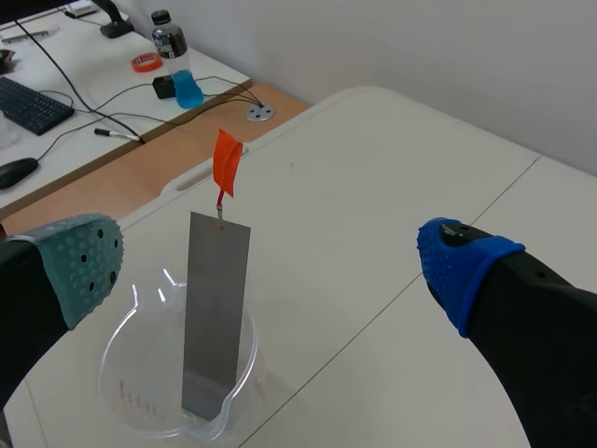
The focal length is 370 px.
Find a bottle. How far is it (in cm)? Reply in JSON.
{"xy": [169, 37], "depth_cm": 80.7}
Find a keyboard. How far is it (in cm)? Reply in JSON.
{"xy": [35, 112], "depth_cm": 97.1}
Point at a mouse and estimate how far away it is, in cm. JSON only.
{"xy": [25, 165], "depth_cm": 81.8}
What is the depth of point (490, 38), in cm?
50.6
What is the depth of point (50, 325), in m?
0.086
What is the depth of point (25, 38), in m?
1.364
